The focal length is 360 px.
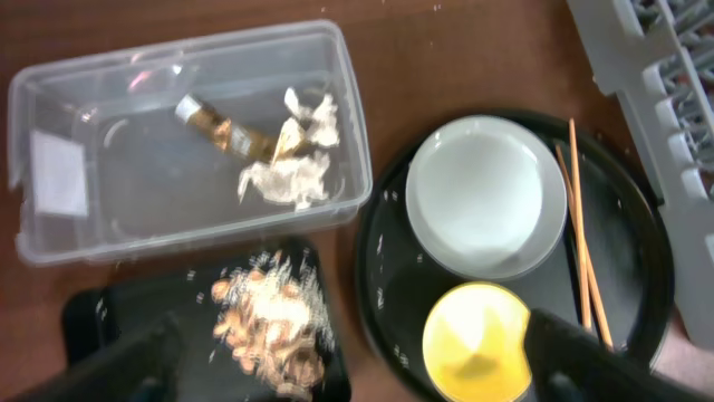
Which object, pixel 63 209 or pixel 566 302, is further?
pixel 566 302

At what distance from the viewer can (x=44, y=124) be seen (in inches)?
13.90

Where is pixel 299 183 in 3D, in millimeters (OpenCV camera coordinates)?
(-65, -21, 405)

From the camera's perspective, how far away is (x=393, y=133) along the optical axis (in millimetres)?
448

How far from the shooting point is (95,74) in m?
0.35

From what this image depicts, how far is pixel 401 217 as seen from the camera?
427mm

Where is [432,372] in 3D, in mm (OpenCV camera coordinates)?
(73, 168, 356)

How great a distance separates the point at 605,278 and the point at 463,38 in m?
0.34

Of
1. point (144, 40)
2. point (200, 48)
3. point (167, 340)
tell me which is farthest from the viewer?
point (144, 40)

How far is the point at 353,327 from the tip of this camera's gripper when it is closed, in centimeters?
33.0

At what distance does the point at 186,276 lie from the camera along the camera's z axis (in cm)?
41.0

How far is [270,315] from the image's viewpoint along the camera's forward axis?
15.68 inches

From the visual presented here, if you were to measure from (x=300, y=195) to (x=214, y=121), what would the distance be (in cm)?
12.9

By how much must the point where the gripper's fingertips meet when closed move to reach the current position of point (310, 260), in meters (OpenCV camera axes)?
(-0.053, 0.033, 0.322)

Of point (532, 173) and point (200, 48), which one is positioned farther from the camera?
point (532, 173)

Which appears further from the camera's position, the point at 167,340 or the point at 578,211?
the point at 578,211

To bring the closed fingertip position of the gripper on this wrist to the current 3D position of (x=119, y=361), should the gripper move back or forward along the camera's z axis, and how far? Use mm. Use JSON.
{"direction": "back", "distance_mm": 25}

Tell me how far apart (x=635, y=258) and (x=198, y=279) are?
513mm

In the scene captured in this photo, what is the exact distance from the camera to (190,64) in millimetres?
367

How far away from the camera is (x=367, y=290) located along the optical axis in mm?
410

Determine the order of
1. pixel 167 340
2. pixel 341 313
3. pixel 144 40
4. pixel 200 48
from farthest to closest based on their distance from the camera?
1. pixel 144 40
2. pixel 341 313
3. pixel 200 48
4. pixel 167 340

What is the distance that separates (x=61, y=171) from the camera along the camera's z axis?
0.36 metres

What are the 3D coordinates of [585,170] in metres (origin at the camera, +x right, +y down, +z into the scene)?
(0.278, -0.039, 0.440)

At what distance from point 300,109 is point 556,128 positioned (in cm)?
30.6

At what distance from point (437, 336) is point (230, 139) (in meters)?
0.31

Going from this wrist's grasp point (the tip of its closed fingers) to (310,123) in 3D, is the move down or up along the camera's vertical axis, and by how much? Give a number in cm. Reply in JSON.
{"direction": "up", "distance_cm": 12.5}

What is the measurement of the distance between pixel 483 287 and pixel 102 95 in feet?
1.51
